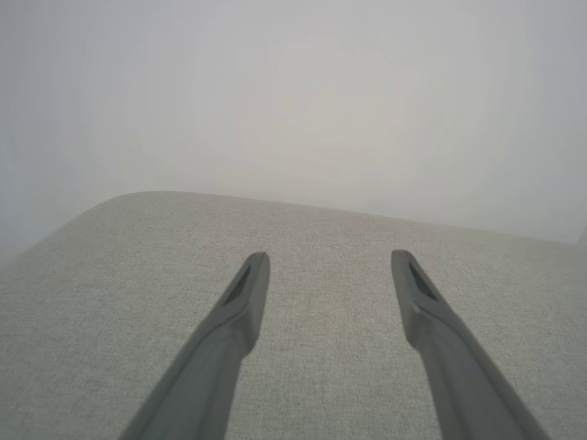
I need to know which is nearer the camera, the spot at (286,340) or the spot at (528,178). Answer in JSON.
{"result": "spot at (286,340)"}
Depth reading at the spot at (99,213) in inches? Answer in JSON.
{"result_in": 18.5}
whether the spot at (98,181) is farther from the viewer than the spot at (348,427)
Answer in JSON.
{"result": true}
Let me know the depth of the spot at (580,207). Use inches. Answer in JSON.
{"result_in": 25.3}
